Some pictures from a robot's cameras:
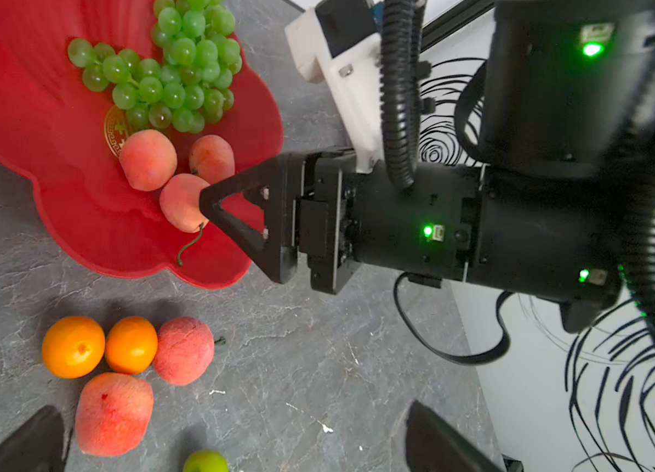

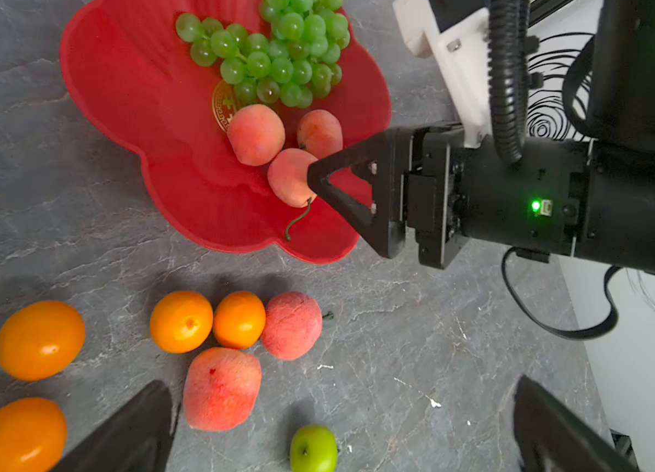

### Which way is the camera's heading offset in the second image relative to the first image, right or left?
left

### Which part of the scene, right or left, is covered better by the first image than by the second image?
right

